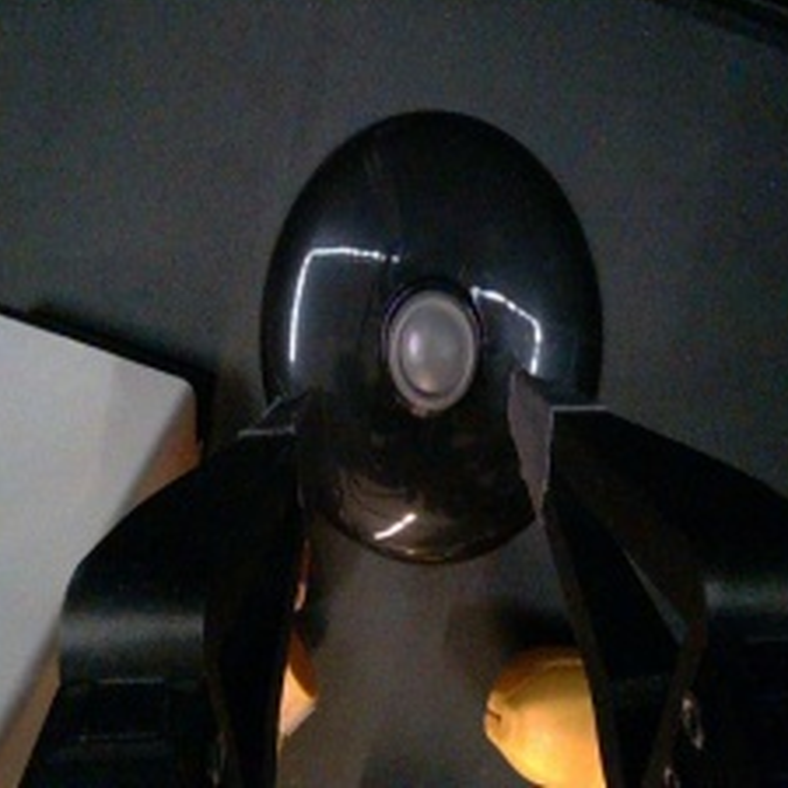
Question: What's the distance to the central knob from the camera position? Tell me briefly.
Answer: The distance from the camera to the central knob is 160 mm.

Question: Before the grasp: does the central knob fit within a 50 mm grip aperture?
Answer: Yes.

